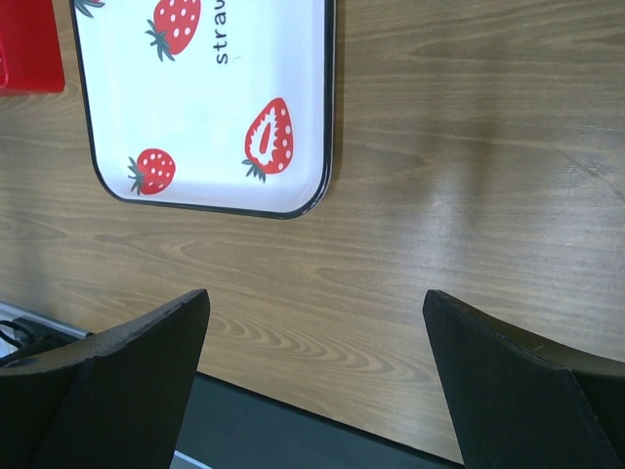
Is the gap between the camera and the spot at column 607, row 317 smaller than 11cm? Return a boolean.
False
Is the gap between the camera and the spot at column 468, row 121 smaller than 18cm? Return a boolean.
False
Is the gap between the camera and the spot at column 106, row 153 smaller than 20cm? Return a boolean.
False
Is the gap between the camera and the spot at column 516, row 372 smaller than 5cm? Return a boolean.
False
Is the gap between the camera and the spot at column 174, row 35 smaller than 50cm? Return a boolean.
True
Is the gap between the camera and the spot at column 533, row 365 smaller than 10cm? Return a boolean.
True
